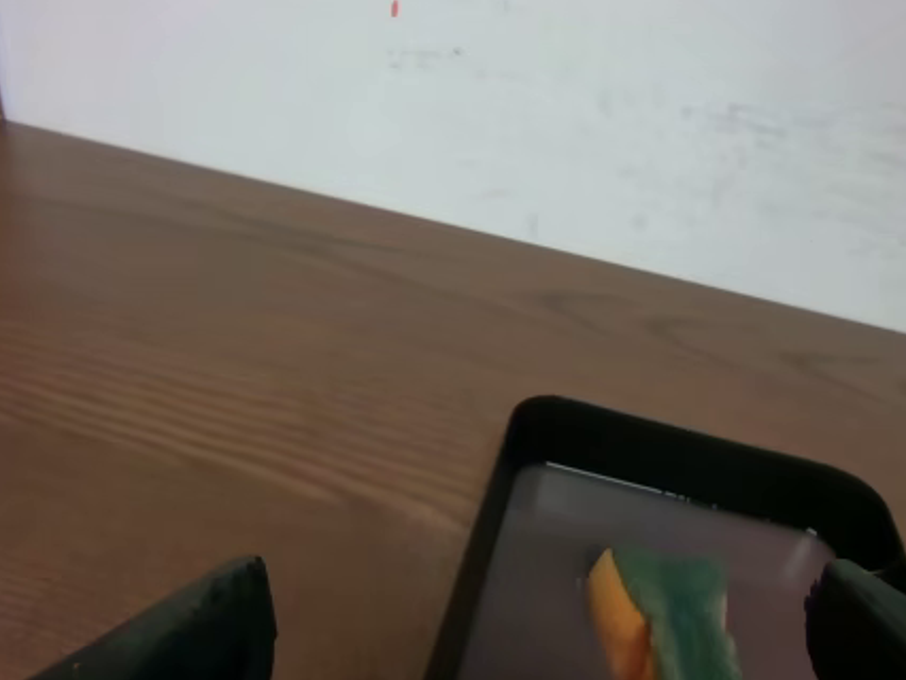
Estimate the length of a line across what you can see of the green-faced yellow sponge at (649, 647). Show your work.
Physical size ≈ 4.8 cm
Endpoints: (606, 657), (726, 631)
Size in the image = √((726 − 606)² + (657 − 631)²) = 123 px
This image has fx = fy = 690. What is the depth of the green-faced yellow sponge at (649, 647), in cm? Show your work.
Depth = focal length × physical size / size in the image = 690 × 4.8 / 123 = 26.9 cm
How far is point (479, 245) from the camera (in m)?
0.591
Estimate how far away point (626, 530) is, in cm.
33.6
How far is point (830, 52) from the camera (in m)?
0.501
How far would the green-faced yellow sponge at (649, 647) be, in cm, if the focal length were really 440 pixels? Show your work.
Depth = focal length × physical size / size in the image = 440 × 4.8 / 123 = 17.2 cm
